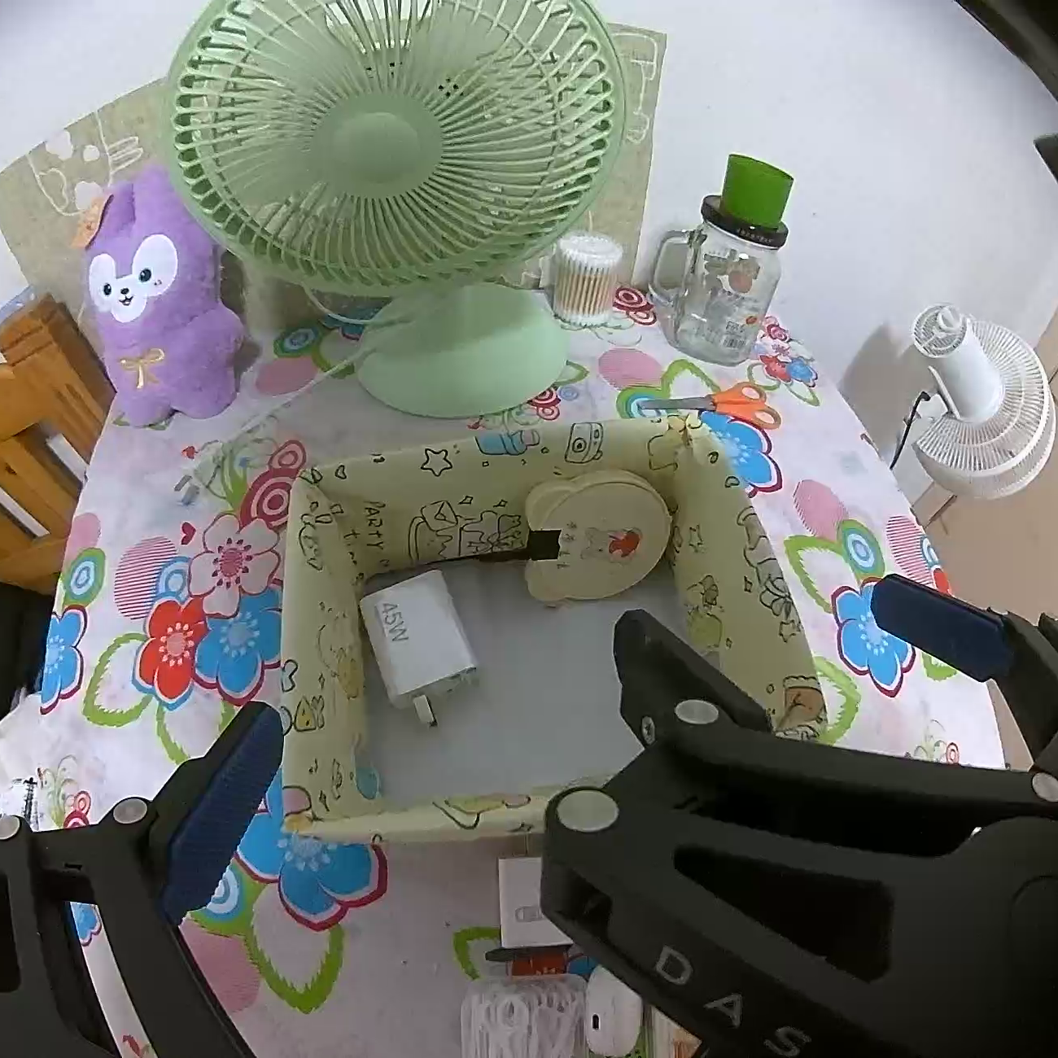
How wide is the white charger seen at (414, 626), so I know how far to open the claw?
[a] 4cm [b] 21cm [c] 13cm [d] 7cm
a
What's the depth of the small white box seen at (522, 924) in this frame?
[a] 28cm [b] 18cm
b
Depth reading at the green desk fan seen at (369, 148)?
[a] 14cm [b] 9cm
a
